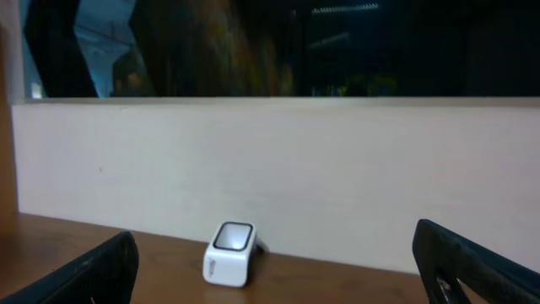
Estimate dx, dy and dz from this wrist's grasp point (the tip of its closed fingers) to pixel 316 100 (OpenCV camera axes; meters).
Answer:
(0.109, -0.144, 0.508)

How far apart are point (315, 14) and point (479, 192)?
510 millimetres

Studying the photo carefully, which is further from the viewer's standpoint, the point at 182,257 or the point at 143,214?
the point at 143,214

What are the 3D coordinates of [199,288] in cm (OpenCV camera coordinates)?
(-12.9, 26.0, 51.5)

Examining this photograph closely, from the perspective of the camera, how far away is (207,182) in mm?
682

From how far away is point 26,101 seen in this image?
2.708 ft

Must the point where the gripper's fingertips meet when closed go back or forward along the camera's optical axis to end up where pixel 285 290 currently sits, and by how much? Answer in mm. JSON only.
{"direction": "forward", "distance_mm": 430}

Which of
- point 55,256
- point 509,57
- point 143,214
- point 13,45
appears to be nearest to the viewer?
point 509,57

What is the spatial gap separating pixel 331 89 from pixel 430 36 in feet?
0.74

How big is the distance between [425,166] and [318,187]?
0.738ft

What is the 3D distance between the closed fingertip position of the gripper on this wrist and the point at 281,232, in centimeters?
57.9

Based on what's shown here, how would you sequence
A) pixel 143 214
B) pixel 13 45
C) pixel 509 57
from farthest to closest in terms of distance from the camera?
pixel 13 45
pixel 143 214
pixel 509 57

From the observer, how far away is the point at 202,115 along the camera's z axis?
0.67 meters

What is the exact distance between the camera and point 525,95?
0.53m

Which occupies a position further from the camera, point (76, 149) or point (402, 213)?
point (76, 149)

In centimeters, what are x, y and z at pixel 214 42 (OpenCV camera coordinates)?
(-13.4, -27.5, 69.4)

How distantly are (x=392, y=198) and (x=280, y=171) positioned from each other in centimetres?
25.0

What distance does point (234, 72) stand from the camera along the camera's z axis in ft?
2.25

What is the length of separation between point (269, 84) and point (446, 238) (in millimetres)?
617

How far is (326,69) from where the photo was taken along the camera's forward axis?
628mm

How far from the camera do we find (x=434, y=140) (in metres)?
0.55

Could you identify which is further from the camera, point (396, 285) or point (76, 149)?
point (76, 149)

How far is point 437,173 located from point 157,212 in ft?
2.21

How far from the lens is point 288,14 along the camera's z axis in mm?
640

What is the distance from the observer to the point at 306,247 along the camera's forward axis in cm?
64.0

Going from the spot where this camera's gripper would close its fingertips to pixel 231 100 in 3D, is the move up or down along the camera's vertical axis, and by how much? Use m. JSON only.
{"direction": "up", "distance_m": 0.153}

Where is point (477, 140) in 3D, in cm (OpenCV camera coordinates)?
(41.5, -2.0, 53.7)
